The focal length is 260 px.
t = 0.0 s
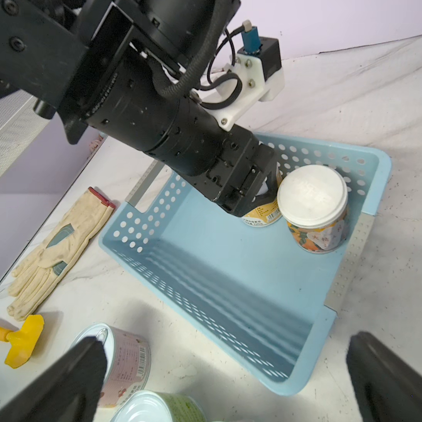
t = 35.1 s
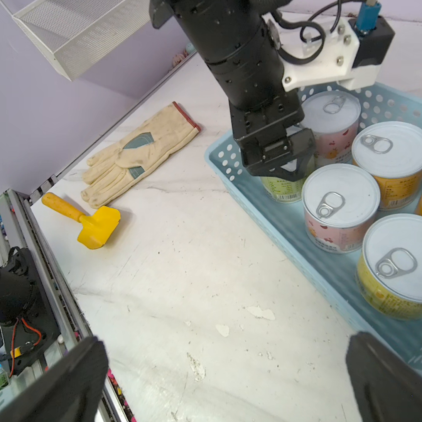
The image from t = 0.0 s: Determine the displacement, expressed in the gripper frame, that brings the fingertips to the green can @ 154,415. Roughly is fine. left by 6 centimetres, down by 17 centimetres, forward by 6 centimetres
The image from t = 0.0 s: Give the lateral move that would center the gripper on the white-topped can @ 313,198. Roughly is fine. right by 8 centimetres
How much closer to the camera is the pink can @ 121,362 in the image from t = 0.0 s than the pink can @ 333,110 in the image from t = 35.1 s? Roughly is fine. 5 centimetres
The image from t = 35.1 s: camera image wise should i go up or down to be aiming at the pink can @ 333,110 up
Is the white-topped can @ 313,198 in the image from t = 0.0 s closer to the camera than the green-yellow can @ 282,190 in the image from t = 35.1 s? yep
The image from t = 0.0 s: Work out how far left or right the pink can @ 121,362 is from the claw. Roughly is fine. left by 11 centimetres
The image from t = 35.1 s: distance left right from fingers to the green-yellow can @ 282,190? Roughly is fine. right by 7 centimetres
